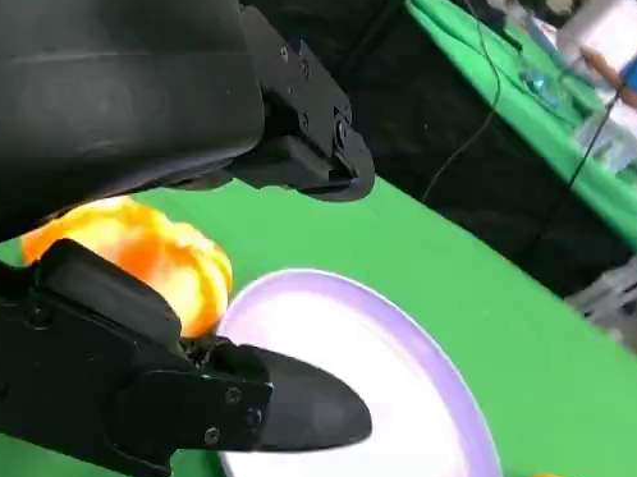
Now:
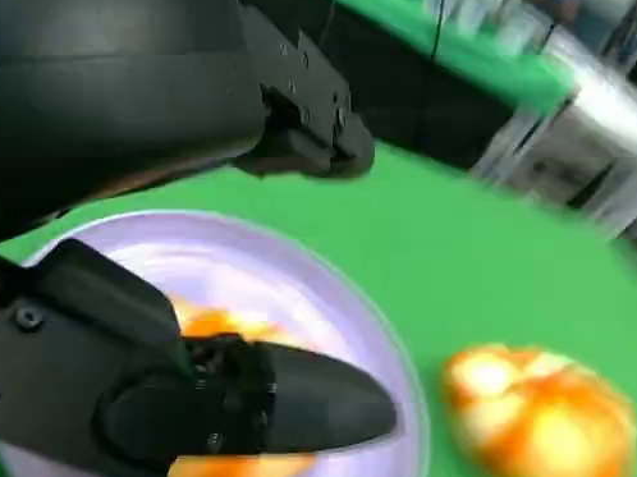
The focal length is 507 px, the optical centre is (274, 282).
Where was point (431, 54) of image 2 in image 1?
[569, 182]
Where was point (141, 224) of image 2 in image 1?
[319, 279]
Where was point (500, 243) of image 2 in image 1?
[594, 385]
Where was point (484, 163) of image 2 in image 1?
[583, 297]
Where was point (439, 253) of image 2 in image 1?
[538, 377]
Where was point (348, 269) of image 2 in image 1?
[461, 367]
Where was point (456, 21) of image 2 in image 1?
[600, 159]
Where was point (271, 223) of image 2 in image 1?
[406, 305]
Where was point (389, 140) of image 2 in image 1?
[500, 246]
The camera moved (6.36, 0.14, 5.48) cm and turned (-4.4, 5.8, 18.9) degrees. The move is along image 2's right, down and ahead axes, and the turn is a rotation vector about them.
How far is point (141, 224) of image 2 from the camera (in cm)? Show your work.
Match in image 1: (319, 279)
Lens distortion: small
Without the rotation = (319, 279) rotated by (4.4, -5.8, -18.9) degrees = (259, 235)
Shift in x = 259 - 141 = 118 px
Pixels from centre = 259 - 274 = -15 px
Depth = (focal length * move right - pixels from centre * move ahead) / shift = (507 * 6.36 - (-15) * 5.48) / 118 = (3224.52 - (-82.2)) / 118 = 3306.72 / 118 = 28.0 cm
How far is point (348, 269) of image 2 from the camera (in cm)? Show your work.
Match in image 1: (461, 367)
Lens distortion: small
Without the rotation = (461, 367) rotated by (4.4, -5.8, -18.9) degrees = (415, 272)
Shift in x = 415 - 348 = 67 px
Pixels from centre = 415 - 274 = 141 px
Depth = (focal length * move right - pixels from centre * move ahead) / shift = (507 * 6.36 - 141 * 5.48) / 67 = (3224.52 - 772.68) / 67 = 2451.84 / 67 = 36.6 cm
